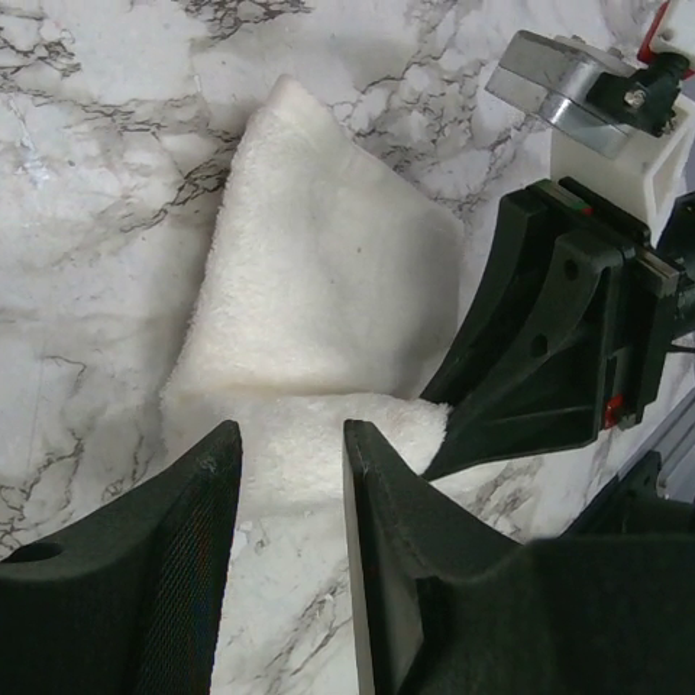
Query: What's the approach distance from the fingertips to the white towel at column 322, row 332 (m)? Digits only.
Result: 0.097
